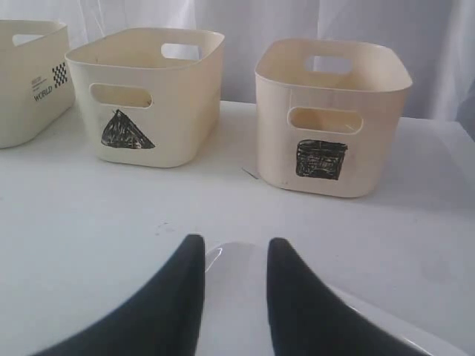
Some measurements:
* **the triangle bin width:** 23 cm
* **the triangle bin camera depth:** 47 cm
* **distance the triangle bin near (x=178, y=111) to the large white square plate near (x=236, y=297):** 25 cm
